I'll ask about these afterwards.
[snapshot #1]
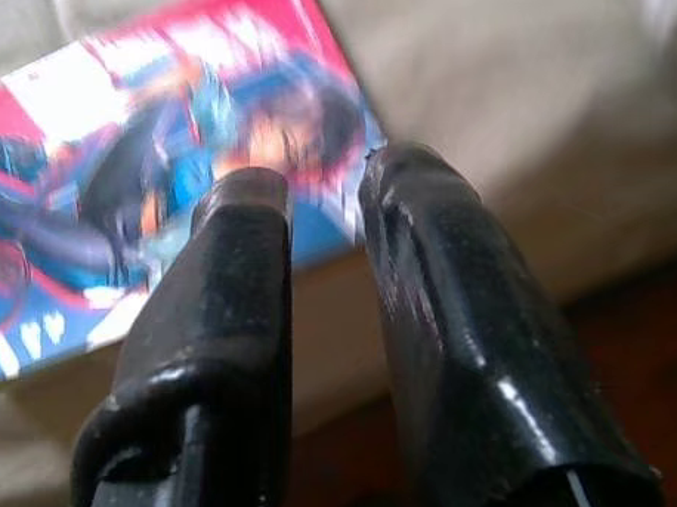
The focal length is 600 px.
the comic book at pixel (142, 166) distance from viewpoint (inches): 10.8
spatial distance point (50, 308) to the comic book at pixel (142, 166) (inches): 3.0
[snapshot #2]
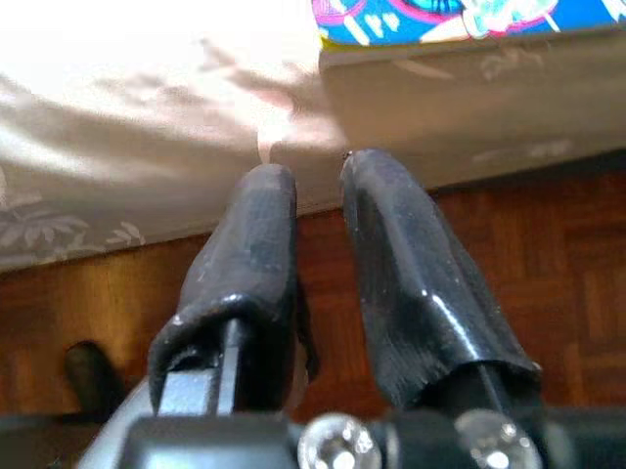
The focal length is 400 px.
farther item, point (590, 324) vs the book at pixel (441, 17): point (590, 324)
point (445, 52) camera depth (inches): 9.2
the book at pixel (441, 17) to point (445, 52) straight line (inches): 0.8
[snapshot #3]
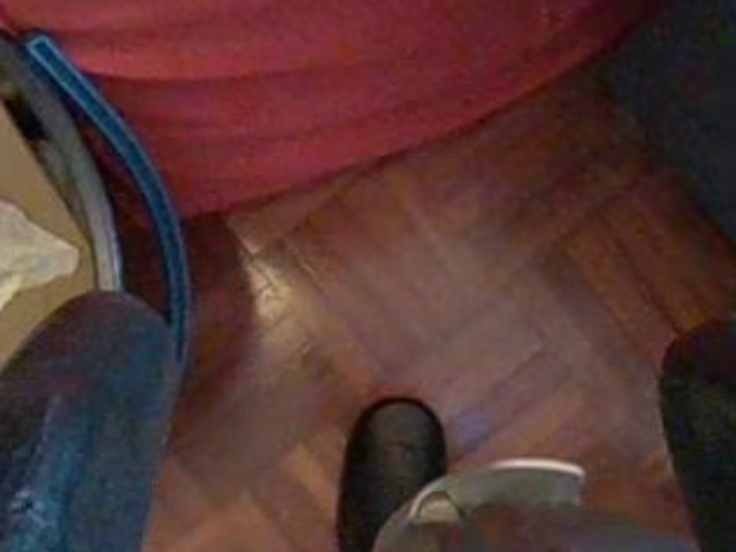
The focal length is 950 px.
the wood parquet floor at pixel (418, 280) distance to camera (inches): 25.2
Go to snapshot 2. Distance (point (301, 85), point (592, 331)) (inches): 36.2
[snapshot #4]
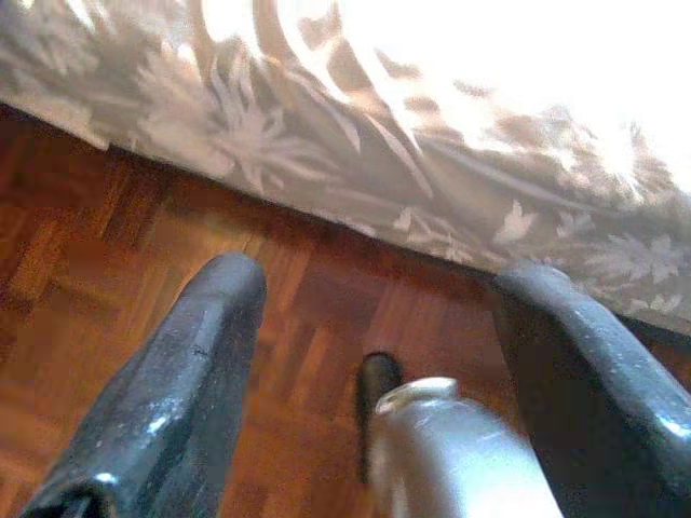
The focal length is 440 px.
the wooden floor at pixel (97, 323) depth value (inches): 27.7
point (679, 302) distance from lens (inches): 16.1
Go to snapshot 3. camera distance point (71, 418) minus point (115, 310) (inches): -0.8
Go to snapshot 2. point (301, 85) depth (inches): 9.5
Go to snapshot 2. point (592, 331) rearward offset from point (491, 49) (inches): 24.0
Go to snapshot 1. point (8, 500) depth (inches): 11.0
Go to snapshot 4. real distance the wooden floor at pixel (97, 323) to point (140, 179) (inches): 9.7
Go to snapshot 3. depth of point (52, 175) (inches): 18.2
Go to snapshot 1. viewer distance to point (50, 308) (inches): 10.1
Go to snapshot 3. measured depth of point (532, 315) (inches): 25.3
